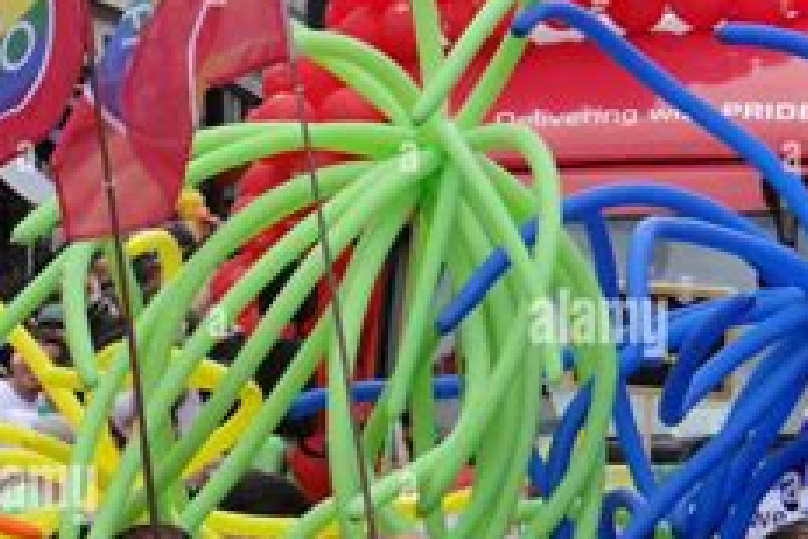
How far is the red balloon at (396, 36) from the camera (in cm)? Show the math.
Endpoints: (396, 1), (407, 64)
Real span ≈ 18.7 cm
Apparent span = √((407 − 396)² + (64 − 1)²) = 64 px
Focal length ≈ 4770 px
Depth = focal length × real span / apparent span = 4770 × 18.7 / 64 = 1393.7 cm
